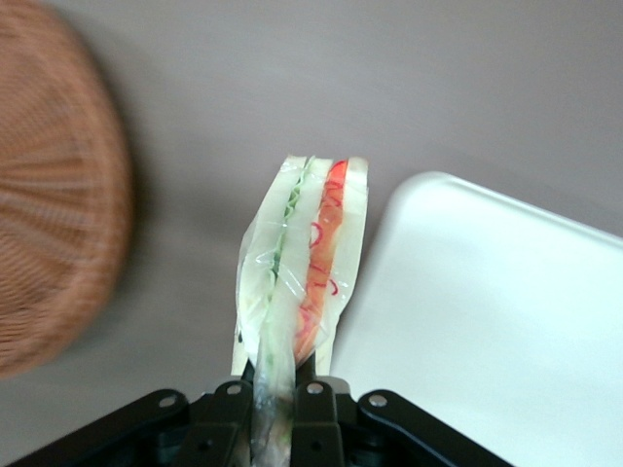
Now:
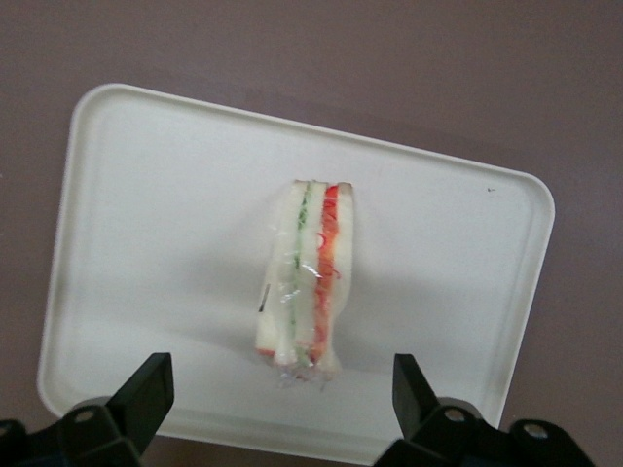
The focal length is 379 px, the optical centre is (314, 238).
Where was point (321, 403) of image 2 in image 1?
out of view
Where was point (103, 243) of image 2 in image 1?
[395, 317]
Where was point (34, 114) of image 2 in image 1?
hidden
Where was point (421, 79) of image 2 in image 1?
out of view
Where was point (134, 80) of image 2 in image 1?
[465, 171]
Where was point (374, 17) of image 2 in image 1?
out of view
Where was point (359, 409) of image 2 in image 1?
out of view
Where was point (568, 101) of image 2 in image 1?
out of view
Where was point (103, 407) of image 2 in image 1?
on the gripper
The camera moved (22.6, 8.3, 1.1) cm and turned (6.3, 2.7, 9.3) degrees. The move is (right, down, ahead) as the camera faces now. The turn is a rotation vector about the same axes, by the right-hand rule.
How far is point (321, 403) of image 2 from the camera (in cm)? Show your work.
Match in image 1: out of view, so can't triangulate
Estimated depth ≈ 31.7 cm
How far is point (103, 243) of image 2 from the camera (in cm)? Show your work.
Match in image 1: (395, 317)
Lens distortion: small
With the camera's turn undone = (395, 317) rotated by (-6.3, -2.7, -9.3) degrees = (394, 347)
Disparity in x = 394 - 103 = 291 px
Pixels from centre = 394 - 314 = 80 px
Depth = (focal length · move right - pixels from centre · move ahead) / disparity = (379 · 22.6 - 80 · 1.1) / 291 = (8565.4 - 88) / 291 = 8477.4 / 291 = 29.1 cm
